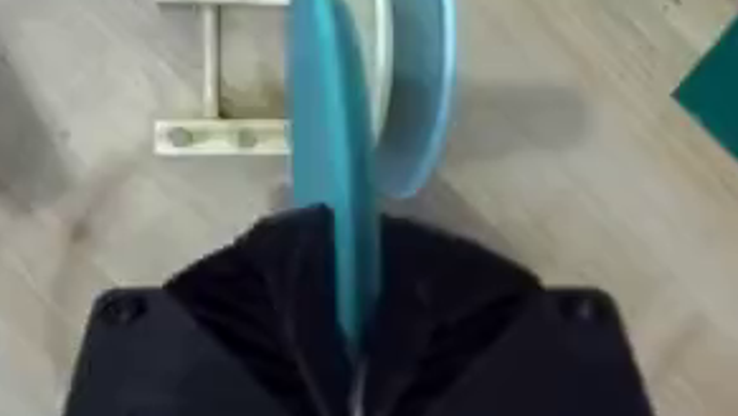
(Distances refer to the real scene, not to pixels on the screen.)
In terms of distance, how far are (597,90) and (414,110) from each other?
15.1cm

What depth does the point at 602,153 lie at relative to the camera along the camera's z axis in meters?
0.458

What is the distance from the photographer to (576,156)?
45.6 centimetres

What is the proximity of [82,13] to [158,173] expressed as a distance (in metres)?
0.080

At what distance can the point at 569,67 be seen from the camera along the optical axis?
452 mm

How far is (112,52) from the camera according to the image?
41.7 cm

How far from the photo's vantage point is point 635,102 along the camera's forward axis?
18.05 inches

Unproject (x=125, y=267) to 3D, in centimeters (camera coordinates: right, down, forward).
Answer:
(-11.3, 2.7, 42.7)

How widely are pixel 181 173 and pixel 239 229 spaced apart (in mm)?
38

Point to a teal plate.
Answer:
(330, 140)

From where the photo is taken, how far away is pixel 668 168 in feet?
1.523

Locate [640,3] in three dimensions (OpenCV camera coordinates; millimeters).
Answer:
(133, -101, 454)

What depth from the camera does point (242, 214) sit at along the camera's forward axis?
1.422ft

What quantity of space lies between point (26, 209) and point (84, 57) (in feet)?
0.243

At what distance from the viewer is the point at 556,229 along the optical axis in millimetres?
458

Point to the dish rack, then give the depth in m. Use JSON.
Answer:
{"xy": [211, 64], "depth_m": 0.420}
